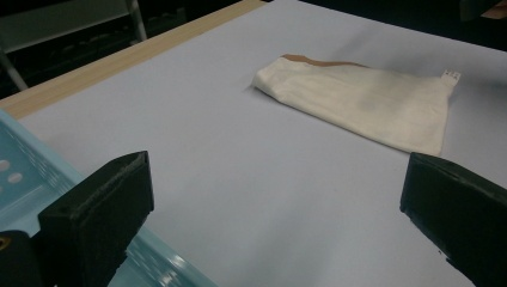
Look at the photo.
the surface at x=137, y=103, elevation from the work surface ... 0 cm
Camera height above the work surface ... 21 cm
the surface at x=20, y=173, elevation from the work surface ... 3 cm
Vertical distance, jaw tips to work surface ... 12 cm
